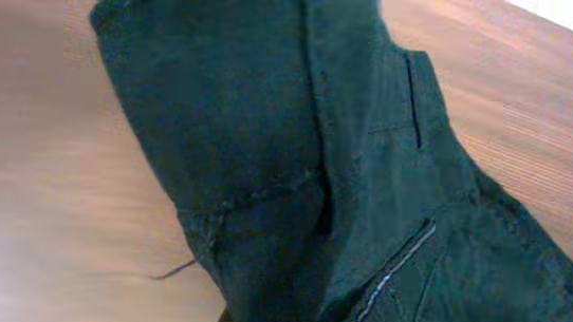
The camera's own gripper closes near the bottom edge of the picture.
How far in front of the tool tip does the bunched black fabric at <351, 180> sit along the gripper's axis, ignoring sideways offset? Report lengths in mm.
around 141mm
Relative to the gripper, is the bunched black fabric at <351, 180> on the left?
no
